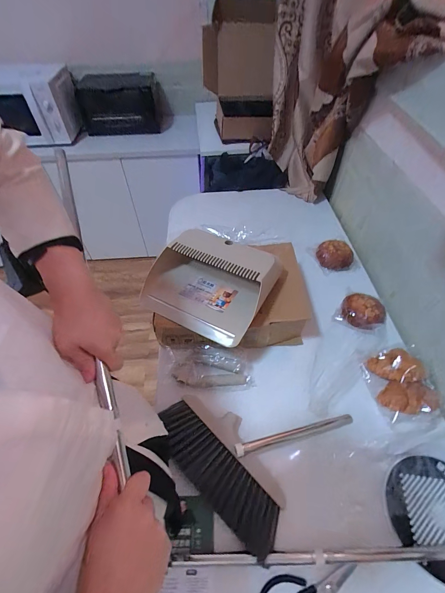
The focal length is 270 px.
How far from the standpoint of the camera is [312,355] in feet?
2.15

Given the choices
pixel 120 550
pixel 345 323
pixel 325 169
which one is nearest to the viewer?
pixel 120 550

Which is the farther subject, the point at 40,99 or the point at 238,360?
the point at 40,99

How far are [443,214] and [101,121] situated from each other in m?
1.43

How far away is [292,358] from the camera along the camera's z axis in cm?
65.0

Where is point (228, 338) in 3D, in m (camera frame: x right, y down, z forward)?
(0.011, 0.088, 0.559)

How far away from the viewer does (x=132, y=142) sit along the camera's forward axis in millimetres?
1326

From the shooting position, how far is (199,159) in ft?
4.15

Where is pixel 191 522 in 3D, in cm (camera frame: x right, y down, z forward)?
(-5.4, 39.2, 44.9)

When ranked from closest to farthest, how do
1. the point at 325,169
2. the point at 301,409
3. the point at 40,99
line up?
the point at 301,409
the point at 325,169
the point at 40,99

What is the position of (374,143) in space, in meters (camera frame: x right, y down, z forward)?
(0.415, -0.414, 0.786)

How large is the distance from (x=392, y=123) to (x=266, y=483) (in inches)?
35.47

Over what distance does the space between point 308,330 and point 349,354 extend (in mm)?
107

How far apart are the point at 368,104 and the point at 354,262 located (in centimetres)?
43.7

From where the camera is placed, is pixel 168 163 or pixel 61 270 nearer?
pixel 61 270

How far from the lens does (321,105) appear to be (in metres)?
0.90

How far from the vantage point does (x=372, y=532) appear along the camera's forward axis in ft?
1.41

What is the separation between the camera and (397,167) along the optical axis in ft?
2.48

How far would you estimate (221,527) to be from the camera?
0.44 meters

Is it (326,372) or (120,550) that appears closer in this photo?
(120,550)

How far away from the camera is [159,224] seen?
61.07 inches

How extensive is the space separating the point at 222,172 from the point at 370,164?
22.94 inches

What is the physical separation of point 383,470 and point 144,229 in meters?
1.51
